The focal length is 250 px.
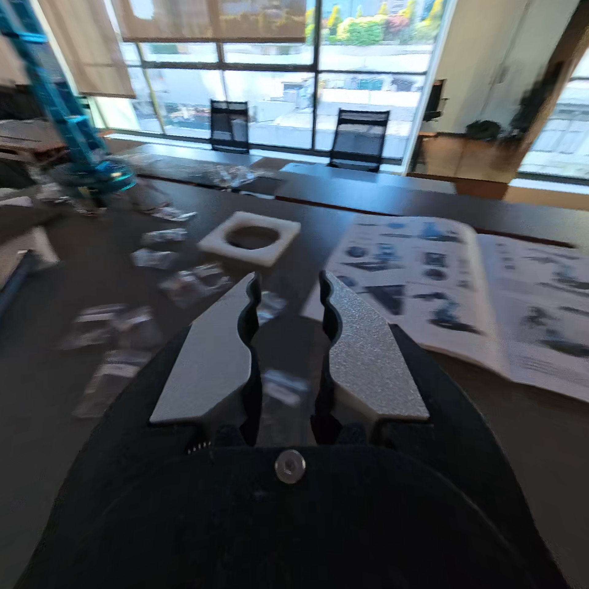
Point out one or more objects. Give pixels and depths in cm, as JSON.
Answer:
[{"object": "dark worktop", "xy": [366, 204], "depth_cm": 50.9}]

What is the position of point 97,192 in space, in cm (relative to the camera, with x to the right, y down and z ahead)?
(-32.8, -17.0, 41.1)

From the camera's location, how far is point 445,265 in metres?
0.333

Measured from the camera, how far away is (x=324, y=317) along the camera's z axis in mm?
110

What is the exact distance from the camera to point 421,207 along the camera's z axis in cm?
50.1

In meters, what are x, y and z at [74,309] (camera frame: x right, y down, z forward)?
(-0.257, 0.017, 0.289)

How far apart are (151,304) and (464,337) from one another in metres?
0.346

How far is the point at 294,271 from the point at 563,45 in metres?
3.036

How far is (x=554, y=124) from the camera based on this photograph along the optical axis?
8.122 ft

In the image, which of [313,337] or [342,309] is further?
[313,337]

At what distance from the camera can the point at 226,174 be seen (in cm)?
60.8

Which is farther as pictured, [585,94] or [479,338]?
[585,94]

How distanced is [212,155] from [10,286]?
7.140ft

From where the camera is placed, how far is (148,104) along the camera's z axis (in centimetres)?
371.6

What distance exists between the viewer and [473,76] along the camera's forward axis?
2.030 meters

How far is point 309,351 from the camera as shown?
249 millimetres

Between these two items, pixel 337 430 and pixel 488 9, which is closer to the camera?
pixel 337 430

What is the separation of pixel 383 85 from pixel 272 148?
60.28 inches
